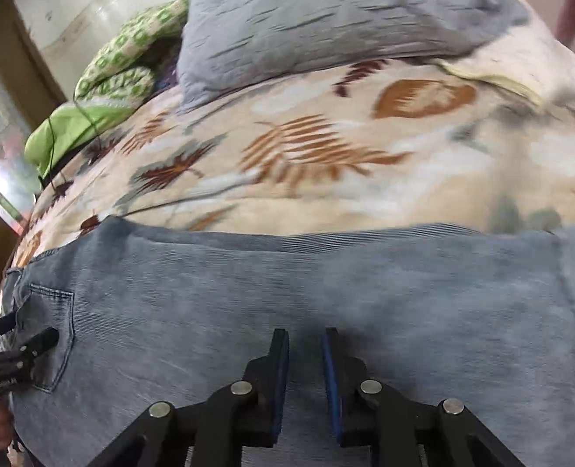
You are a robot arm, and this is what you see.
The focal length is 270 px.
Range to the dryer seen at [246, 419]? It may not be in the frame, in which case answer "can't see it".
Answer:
can't see it
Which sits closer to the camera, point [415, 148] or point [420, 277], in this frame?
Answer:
Point [420, 277].
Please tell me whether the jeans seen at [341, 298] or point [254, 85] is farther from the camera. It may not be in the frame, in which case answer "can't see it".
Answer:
Point [254, 85].
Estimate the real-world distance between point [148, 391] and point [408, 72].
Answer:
46.2 cm.
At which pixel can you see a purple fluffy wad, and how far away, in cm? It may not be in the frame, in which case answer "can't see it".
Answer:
can't see it
